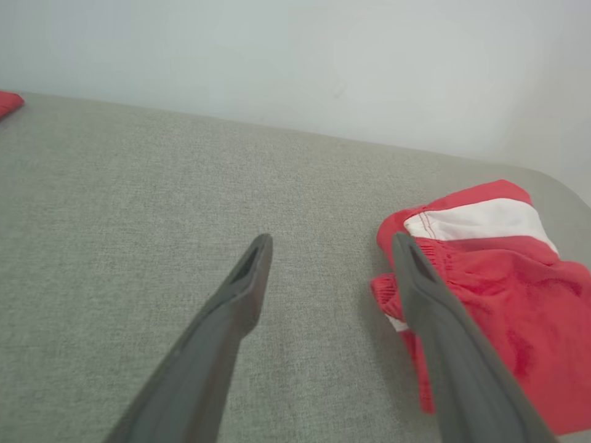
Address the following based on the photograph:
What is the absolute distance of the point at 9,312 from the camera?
0.538ft

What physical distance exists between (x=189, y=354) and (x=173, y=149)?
0.26 m

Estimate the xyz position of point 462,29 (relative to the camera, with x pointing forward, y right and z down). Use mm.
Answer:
(464, 274, -319)

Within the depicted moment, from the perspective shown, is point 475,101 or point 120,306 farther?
point 475,101

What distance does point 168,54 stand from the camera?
44.0 cm

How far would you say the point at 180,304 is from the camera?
18.5 centimetres

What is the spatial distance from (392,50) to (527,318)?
0.47m

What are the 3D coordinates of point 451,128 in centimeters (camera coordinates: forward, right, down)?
(59.0, 32.4, -19.5)

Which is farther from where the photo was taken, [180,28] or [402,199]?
[180,28]

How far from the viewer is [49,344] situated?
158 mm

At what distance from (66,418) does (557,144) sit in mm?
959

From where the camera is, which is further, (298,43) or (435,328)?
(298,43)

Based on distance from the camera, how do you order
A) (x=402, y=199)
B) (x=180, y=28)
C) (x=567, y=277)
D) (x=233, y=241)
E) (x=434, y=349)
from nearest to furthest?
(x=434, y=349) → (x=567, y=277) → (x=233, y=241) → (x=402, y=199) → (x=180, y=28)

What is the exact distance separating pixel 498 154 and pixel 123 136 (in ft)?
2.43

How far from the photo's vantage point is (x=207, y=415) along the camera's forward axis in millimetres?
62

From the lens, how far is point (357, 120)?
1.810 ft

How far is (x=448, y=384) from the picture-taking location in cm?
5.9

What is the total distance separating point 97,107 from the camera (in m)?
0.33

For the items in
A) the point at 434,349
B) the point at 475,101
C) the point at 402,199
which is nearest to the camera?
the point at 434,349

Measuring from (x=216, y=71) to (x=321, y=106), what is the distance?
0.18 m

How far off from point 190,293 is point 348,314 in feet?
0.35

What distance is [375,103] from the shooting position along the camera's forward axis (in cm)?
53.2

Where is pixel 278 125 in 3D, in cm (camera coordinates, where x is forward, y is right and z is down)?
(53.5, -2.9, -17.0)
